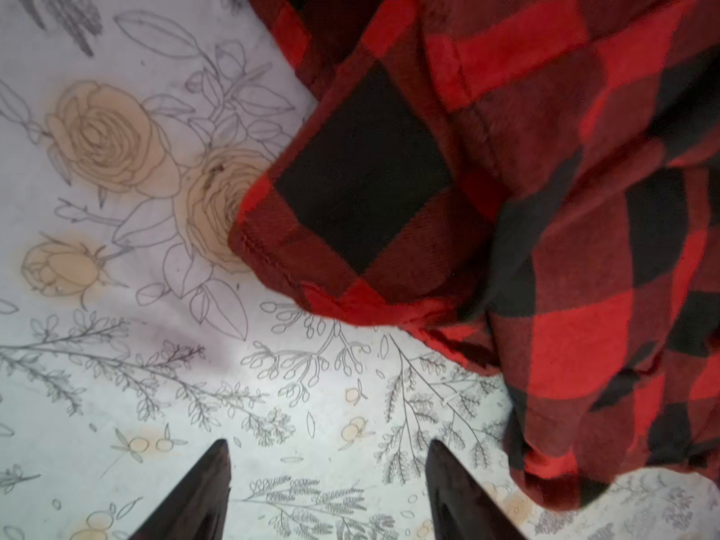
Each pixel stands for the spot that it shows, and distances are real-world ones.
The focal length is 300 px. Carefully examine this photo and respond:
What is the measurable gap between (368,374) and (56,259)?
0.120 meters

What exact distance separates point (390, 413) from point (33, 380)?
0.141m

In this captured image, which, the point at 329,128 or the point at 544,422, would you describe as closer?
the point at 329,128

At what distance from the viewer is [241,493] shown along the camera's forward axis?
0.130 metres

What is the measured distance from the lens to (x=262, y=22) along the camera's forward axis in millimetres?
89

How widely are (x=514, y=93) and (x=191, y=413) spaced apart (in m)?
0.141

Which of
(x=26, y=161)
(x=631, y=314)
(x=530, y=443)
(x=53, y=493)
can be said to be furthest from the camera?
(x=530, y=443)

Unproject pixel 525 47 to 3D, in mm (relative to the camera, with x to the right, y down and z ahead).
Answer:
(38, -48, 75)

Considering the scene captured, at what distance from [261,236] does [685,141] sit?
130 mm

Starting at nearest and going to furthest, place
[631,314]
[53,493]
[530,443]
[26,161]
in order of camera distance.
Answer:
1. [26,161]
2. [53,493]
3. [631,314]
4. [530,443]

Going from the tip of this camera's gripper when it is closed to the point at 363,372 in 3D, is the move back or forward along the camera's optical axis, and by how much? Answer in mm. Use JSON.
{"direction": "forward", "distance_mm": 46}

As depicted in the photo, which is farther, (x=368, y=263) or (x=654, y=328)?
(x=654, y=328)

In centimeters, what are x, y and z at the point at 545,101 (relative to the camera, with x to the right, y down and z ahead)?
(4.3, -3.7, 7.6)

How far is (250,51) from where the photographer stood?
0.090m

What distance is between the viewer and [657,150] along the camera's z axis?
10.1 centimetres

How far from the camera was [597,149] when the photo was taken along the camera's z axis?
9.7cm

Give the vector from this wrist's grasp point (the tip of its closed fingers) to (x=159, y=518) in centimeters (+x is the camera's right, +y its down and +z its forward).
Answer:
(-3.3, -0.5, -3.3)

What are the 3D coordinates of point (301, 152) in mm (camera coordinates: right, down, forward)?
(-18, -32, 89)

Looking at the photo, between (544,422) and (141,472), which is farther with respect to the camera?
(544,422)

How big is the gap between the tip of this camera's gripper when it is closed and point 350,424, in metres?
0.054

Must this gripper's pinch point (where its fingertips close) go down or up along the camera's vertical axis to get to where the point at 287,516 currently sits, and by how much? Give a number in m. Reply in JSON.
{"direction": "down", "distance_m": 0.062}

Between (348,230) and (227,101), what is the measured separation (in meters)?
0.052

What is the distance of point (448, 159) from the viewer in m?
0.089

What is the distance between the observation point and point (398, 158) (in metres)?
0.089

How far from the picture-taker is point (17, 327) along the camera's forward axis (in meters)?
0.083

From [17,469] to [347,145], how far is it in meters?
0.153

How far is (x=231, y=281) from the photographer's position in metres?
0.105
